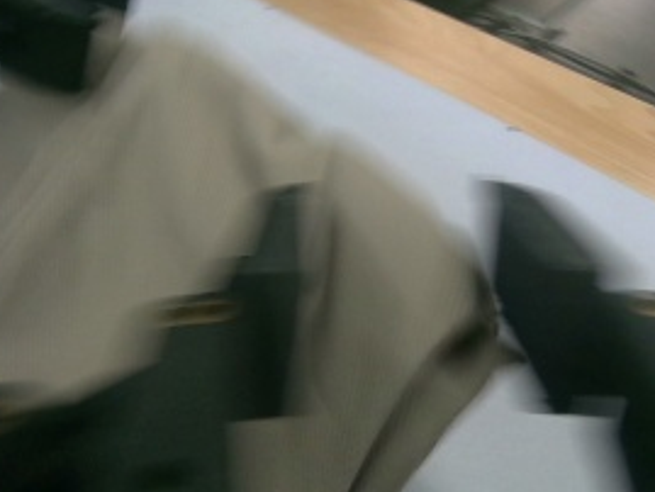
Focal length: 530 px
[request] Does the point at [644, 13] lie beyond 90 inches of the camera?
[reply] no
[request] Does the point at [609, 8] lie beyond 38 inches of the camera?
[reply] yes
[request] Does the point at [551, 79] lie beyond 20 inches of the camera?
[reply] no
[request] Does the point at [308, 79] lie beyond 8.2 inches of the camera?
[reply] yes
[request] Does the point at [585, 347] lie beyond 1 inch of the camera?
[reply] yes
